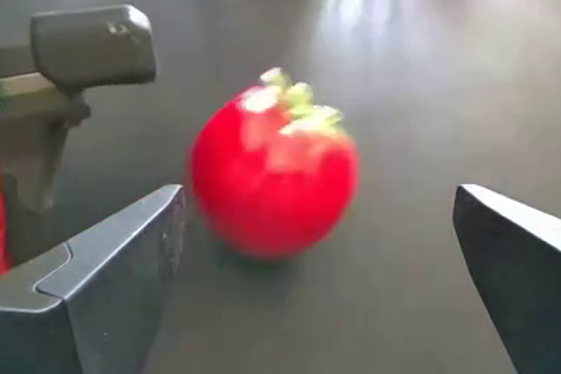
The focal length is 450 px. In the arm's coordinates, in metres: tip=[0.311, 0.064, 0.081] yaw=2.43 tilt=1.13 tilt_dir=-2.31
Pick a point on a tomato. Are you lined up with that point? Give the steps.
Tomato: at (273, 162)
Spot straight below the gripper: (300, 346)
Offset right in the picture ≈ -0.014 m
Offset up in the picture ≈ 0.034 m
Picture right, in the arm's axes = (cos(yaw), sin(yaw)) = (cos(2.43), sin(2.43)) = (-0.757, 0.653)
Picture up, in the arm's axes = (-sin(yaw), cos(yaw)) = (-0.653, -0.757)
Move = offset right × picture right + offset up × picture up = -0.014 × (-0.757, 0.653) + 0.034 × (-0.653, -0.757) = (-0.012, -0.035) m
New position = tip + move = (0.311, 0.064) + (-0.012, -0.035) = (0.299, 0.029) m
Distance to move = √((-0.012)² + (-0.035)²) = 0.037 m
Lined up (within 0.02 m)? 0.037 ≥ 0.02, so no
